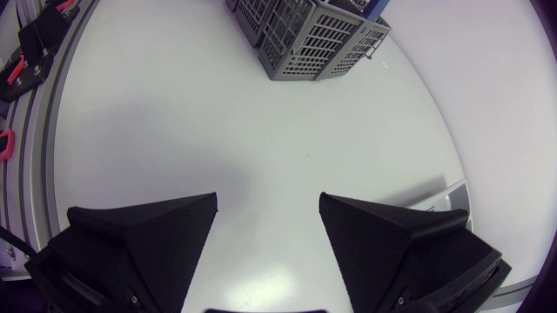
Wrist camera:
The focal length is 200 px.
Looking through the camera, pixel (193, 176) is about 16.2 cm away.
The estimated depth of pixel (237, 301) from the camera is 13.0 cm.
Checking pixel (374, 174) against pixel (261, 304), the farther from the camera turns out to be pixel (374, 174).
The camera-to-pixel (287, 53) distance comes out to 19.6 cm.
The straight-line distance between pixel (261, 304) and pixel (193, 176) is 13.2 cm.
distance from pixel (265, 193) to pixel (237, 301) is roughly 10.5 cm
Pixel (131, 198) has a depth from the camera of 13.4 cm.
